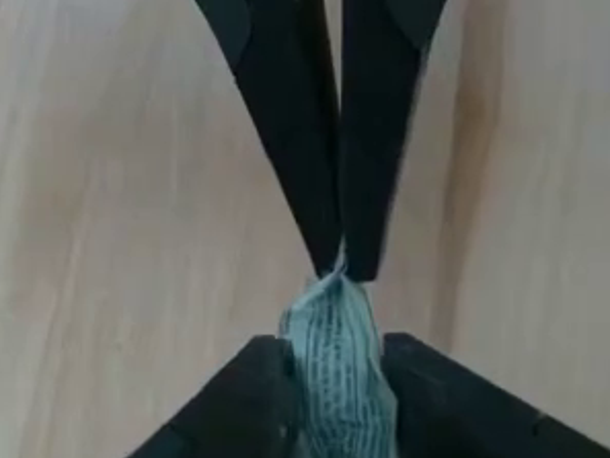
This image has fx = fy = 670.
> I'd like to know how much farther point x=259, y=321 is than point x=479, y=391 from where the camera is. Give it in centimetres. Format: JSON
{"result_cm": 6.9}
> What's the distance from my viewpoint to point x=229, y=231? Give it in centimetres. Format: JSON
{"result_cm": 16.1}
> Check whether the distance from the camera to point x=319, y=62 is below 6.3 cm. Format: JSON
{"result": false}
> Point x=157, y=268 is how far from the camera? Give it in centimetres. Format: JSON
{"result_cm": 16.1}
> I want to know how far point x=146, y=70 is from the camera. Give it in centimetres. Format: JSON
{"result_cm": 17.9}
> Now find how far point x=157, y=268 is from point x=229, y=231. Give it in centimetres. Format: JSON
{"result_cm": 2.0}
